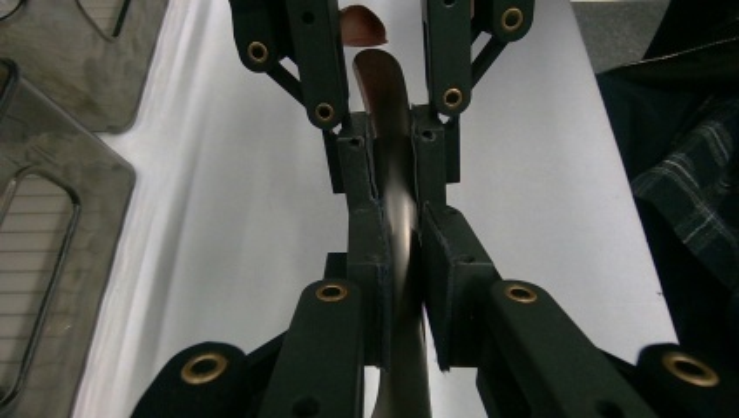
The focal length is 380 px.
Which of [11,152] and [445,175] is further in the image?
[11,152]

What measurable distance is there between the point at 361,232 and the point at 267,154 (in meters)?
0.14

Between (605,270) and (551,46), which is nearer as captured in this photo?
(605,270)

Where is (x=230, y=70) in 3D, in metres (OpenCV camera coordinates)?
(-0.086, -0.087, 0.235)

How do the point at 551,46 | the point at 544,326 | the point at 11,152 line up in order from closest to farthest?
the point at 544,326 → the point at 11,152 → the point at 551,46

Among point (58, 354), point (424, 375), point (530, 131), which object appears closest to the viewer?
point (424, 375)

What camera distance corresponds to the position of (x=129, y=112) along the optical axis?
21.7cm

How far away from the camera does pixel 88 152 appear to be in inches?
6.67

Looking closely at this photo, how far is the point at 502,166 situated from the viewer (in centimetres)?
20.3

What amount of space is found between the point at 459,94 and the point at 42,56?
179 mm

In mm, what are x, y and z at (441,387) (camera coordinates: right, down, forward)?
(31, 76, 161)

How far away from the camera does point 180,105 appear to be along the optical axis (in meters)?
0.23

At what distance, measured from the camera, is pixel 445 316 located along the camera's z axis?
0.250ft

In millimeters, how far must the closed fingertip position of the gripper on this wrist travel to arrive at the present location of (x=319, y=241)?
83

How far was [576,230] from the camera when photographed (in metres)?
0.19

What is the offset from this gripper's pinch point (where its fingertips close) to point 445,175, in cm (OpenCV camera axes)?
(1.0, -1.6, -1.5)

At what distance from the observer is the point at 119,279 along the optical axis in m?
0.18

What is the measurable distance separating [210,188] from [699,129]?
341 millimetres

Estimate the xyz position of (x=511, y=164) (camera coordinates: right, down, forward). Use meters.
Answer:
(0.076, -0.024, 0.203)

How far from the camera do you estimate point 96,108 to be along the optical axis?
0.20 meters

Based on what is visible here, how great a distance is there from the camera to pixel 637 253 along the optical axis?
18.2 centimetres

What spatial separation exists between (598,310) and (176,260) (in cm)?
20.2

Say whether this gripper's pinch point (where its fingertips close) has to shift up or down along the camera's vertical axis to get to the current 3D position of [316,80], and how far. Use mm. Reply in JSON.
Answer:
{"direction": "up", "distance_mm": 43}

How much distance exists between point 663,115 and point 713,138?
1.90 inches

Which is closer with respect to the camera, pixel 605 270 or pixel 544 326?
pixel 544 326

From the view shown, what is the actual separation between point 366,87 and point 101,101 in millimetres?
160

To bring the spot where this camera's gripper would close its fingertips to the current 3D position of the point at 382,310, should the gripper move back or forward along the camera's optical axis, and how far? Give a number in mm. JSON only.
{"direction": "back", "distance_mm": 38}
